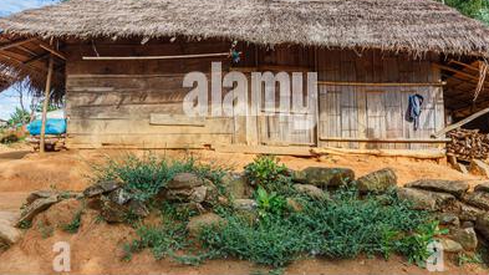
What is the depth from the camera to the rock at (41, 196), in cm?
463.3
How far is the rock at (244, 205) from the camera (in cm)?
421.9
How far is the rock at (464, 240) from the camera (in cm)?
385.0
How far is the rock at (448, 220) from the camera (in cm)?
407.8
